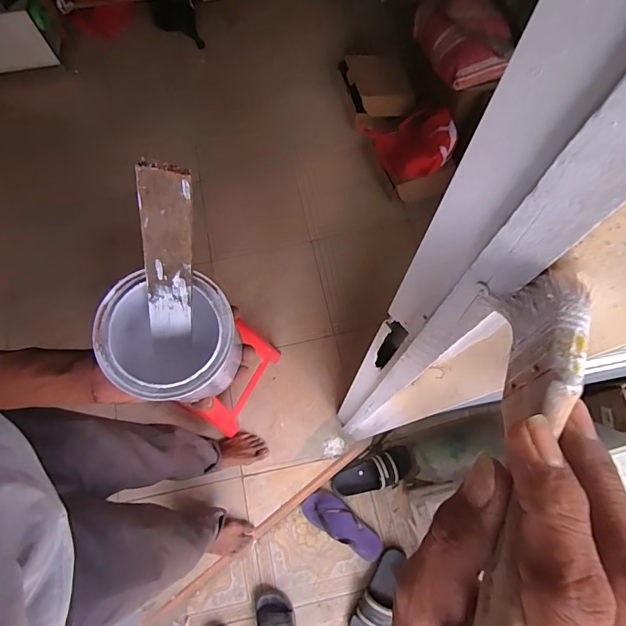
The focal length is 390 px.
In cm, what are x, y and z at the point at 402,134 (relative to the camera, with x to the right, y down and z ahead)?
(35.3, -70.9, 157.8)

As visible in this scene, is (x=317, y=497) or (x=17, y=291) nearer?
(x=317, y=497)

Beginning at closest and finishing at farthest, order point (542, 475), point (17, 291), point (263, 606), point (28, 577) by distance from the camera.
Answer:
point (542, 475) < point (28, 577) < point (263, 606) < point (17, 291)

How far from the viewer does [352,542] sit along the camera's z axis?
123.0cm

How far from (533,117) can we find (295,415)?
4.159ft

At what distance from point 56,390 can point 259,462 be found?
98.4 centimetres

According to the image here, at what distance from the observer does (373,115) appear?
164.9 centimetres

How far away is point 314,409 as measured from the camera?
1333 mm

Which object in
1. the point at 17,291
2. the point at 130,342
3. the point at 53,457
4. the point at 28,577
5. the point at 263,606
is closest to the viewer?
the point at 130,342

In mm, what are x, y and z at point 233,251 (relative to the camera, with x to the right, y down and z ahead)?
(-335, -256, 1633)

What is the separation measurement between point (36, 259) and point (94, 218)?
36.4 cm

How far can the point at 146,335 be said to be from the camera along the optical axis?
1.224ft

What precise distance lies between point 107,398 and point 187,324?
13.9 centimetres

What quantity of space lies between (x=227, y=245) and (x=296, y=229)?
298 mm

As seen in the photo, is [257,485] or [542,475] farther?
[257,485]

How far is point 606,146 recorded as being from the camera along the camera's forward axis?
114mm

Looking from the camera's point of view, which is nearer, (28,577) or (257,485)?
(28,577)

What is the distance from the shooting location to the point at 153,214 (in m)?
0.263

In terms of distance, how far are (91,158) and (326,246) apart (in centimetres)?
140.0

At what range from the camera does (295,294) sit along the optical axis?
1549 mm

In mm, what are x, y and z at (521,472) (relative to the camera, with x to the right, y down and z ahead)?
(64, 49, 123)

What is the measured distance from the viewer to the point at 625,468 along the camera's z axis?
37.24 inches

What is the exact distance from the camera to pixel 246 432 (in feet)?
4.263
